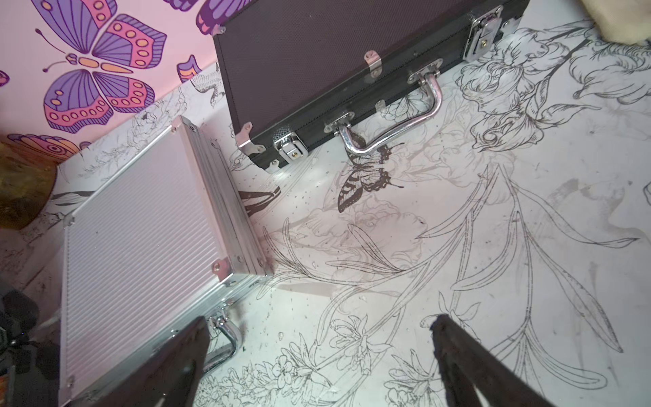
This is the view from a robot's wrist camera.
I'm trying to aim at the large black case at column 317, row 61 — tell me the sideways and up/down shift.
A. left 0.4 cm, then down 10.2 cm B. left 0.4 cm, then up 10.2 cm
B
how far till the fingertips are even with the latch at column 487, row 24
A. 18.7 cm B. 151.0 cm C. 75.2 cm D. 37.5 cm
A
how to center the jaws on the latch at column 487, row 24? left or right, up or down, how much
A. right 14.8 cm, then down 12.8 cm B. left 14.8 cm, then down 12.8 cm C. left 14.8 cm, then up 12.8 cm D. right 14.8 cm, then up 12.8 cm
D
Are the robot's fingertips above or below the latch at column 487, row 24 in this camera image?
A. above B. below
B
